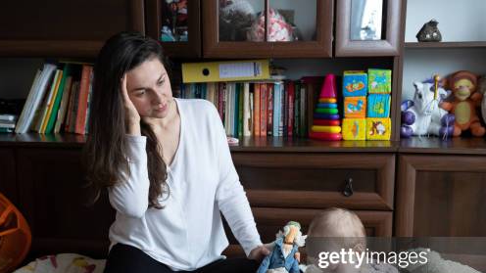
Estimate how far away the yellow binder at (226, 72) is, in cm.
212.3
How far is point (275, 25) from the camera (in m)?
2.033
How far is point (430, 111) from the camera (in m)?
2.209
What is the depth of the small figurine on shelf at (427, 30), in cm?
212.1
